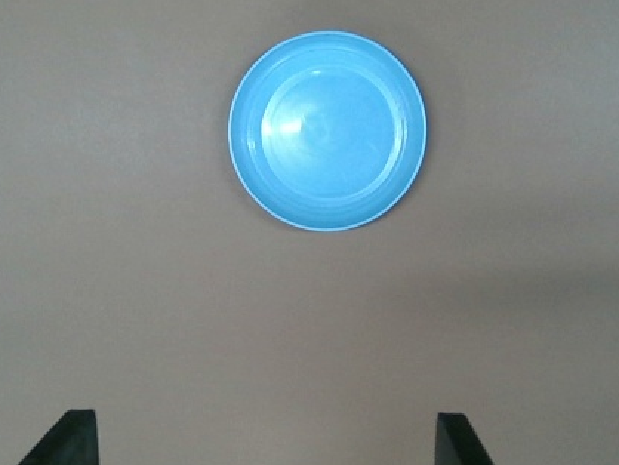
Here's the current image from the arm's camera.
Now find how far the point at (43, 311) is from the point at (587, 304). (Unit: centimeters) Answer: 59.5
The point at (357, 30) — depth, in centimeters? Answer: 58.3
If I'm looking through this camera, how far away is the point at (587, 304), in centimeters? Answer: 60.9
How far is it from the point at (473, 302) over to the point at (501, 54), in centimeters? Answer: 25.9
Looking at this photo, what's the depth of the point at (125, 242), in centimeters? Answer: 62.6
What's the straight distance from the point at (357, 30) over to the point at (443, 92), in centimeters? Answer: 10.8
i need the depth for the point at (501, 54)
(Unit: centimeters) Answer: 57.9
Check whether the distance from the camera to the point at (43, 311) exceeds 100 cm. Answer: no
